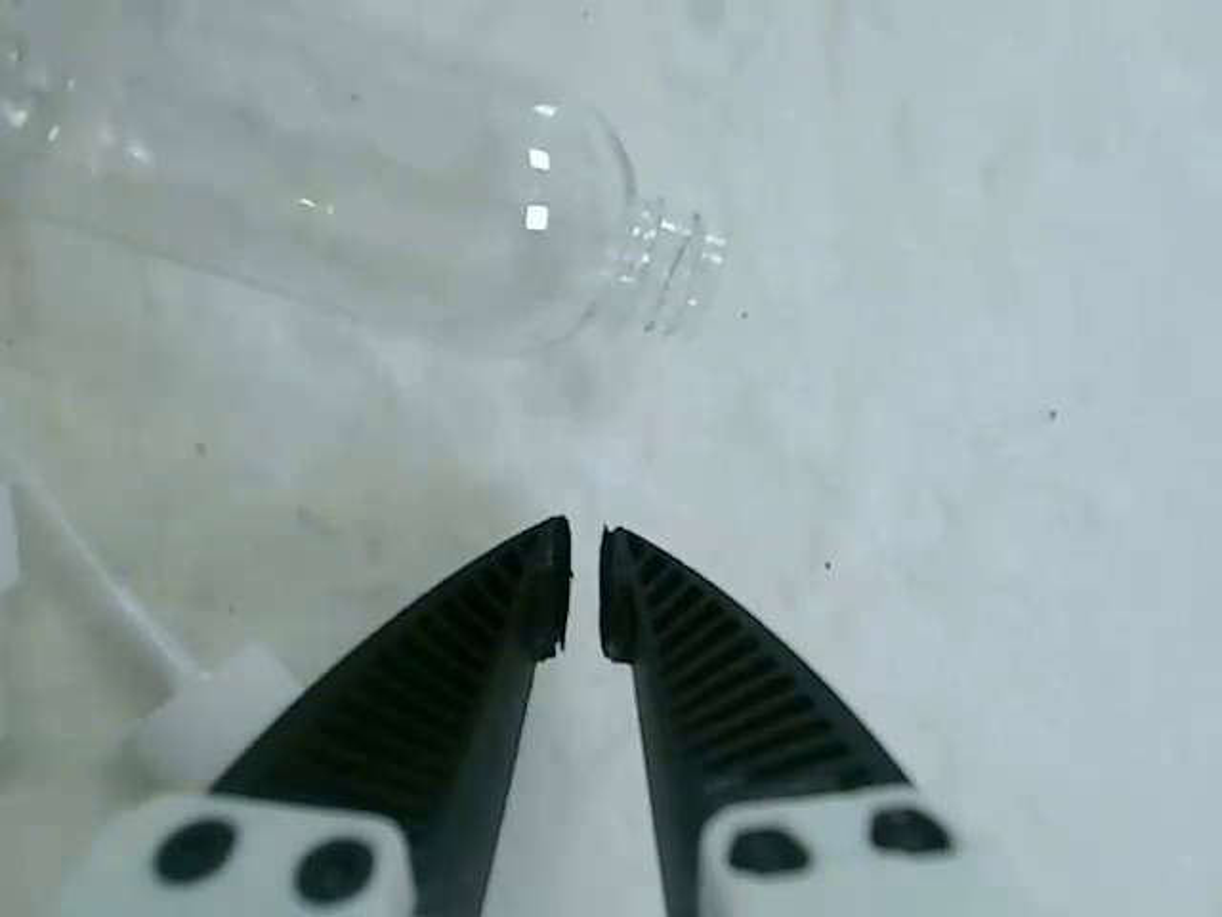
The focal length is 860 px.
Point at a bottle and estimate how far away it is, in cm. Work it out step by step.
Position in the image: (392, 182)
Endpoints: (316, 302), (398, 41)
Size in the image = sqrt((398 - 316)**2 + (302 - 41)**2) = 274 px
Actual size ~ 5.2 cm
Distance from the camera = focal length * actual size / size in the image = 860 * 5.2 / 274 = 16.3 cm
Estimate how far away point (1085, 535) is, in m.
0.17
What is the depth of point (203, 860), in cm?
7.2
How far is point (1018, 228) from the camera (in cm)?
17.3
